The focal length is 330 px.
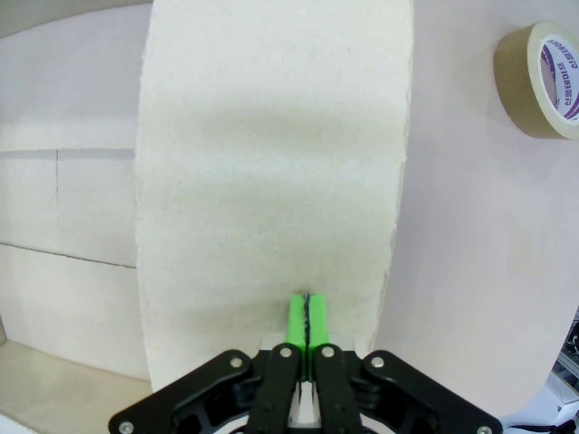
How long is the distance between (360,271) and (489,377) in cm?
30.9

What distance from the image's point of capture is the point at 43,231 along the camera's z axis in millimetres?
239

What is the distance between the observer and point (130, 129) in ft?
0.741

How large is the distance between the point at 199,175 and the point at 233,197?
0.018 meters

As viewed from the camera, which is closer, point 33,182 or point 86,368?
point 33,182

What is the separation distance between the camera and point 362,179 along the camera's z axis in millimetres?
136

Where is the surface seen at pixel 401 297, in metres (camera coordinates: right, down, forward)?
(0.099, 0.064, 0.270)

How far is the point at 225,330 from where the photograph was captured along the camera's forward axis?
154 mm

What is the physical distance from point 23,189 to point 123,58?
156 millimetres

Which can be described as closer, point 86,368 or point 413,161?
point 413,161

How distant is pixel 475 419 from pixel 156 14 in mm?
196

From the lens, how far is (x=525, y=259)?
0.890 ft

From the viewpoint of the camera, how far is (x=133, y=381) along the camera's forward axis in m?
0.271

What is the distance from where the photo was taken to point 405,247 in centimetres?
26.0

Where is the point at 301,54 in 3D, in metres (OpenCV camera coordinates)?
(0.005, -0.072, 0.124)

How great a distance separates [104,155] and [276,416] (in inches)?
9.44

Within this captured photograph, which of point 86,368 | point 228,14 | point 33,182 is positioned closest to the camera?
point 228,14

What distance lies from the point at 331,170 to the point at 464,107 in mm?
183

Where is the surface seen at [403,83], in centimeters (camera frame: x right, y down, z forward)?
(4.9, -6.1, 12.6)

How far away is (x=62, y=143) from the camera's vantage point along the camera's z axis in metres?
0.223

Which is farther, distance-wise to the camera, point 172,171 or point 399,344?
point 399,344

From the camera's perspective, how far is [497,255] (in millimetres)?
268

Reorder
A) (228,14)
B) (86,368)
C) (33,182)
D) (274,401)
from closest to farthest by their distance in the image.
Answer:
(274,401), (228,14), (33,182), (86,368)
